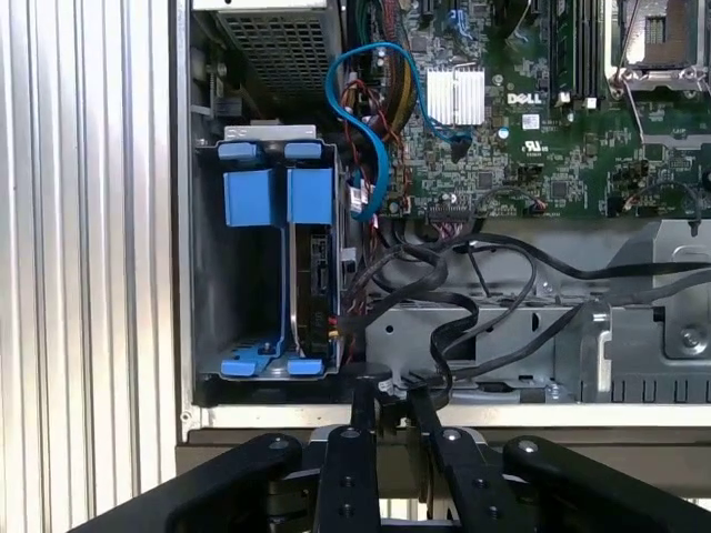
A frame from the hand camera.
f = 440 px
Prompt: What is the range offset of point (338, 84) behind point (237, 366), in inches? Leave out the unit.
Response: 2.5

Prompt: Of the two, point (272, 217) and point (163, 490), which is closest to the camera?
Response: point (163, 490)

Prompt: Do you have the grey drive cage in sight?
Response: yes

